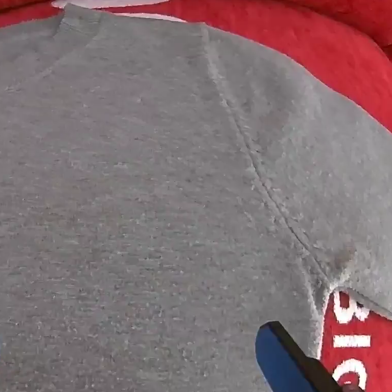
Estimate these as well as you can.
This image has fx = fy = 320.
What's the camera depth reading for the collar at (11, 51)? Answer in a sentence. The collar at (11, 51) sits 7 inches from the camera.
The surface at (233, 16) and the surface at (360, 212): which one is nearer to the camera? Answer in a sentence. Comparing the surface at (233, 16) with the surface at (360, 212), the nearer to the camera is the surface at (360, 212).
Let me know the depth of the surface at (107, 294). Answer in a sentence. The range from the camera to the surface at (107, 294) is 6 inches.
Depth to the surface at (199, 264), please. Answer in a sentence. The estimated depth of the surface at (199, 264) from the camera is 6 inches.
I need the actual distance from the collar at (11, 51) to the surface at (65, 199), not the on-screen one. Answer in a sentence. The estimated distance from the surface at (65, 199) to the collar at (11, 51) is 5 inches.
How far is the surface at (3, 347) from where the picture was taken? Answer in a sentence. The surface at (3, 347) sits 5 inches from the camera.
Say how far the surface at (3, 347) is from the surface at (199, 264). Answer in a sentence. The Euclidean distance from the surface at (3, 347) to the surface at (199, 264) measures 4 inches.
